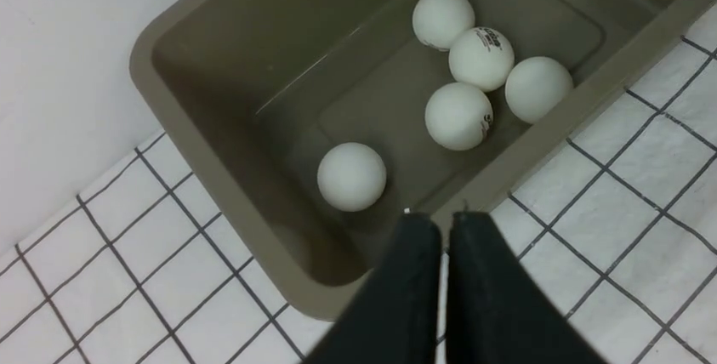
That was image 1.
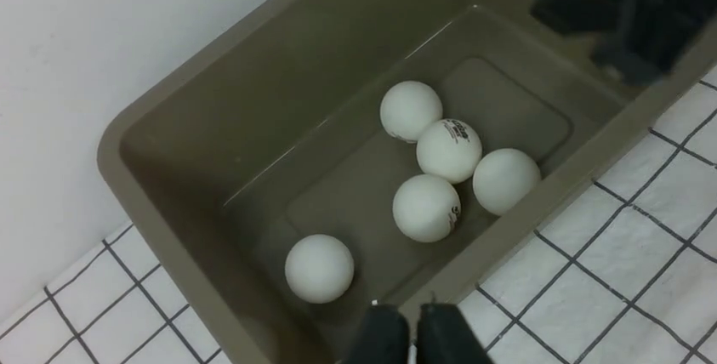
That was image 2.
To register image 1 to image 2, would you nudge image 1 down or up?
down
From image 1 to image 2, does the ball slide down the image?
yes
